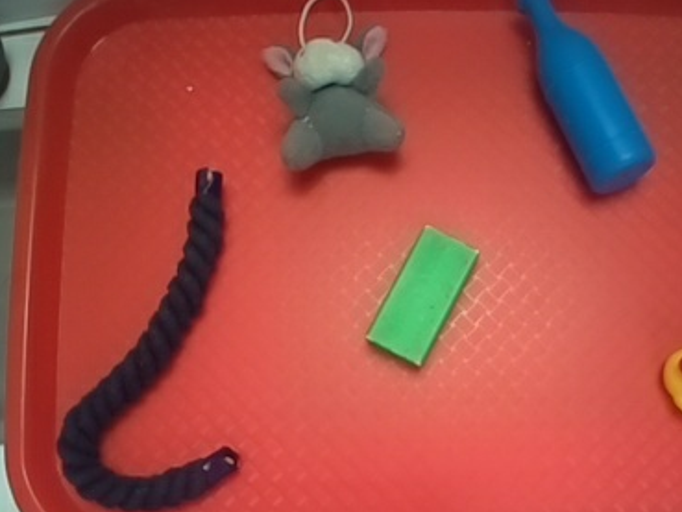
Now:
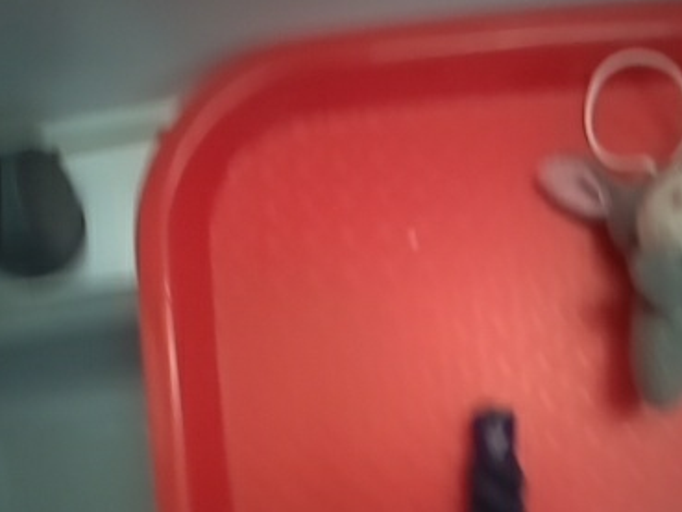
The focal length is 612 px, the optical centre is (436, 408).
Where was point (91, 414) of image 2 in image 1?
out of view
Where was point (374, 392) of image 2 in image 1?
[153, 170]
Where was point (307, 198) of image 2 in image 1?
[133, 63]
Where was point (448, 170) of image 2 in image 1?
[215, 52]
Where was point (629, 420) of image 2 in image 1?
[299, 195]
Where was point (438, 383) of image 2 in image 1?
[190, 167]
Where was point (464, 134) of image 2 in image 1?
[228, 33]
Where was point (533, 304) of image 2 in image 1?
[251, 127]
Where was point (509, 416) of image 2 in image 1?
[216, 176]
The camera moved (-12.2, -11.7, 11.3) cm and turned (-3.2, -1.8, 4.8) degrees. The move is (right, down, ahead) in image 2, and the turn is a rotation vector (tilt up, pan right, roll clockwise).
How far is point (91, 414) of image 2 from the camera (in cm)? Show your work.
Match in image 1: out of view, so can't triangulate
Estimated depth ≈ 19.3 cm
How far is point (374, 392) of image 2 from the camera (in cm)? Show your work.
Match in image 1: (153, 170)
Lens distortion: too large to triangulate
Estimated depth ≈ 17.8 cm
